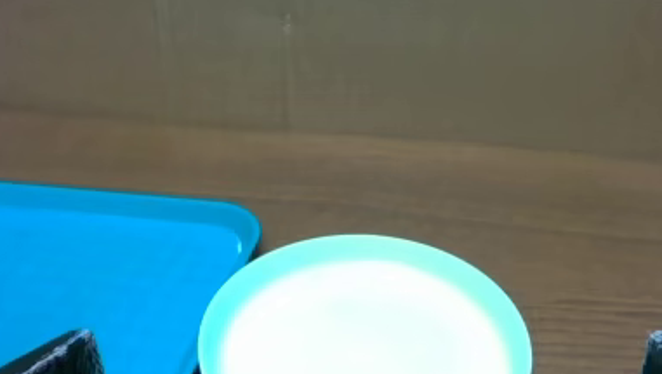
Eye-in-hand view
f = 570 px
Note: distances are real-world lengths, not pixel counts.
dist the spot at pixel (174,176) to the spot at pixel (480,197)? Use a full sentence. The spot at pixel (480,197) lies at a distance from the spot at pixel (174,176) of about 293 millimetres.
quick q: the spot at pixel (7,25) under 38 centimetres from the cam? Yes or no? No
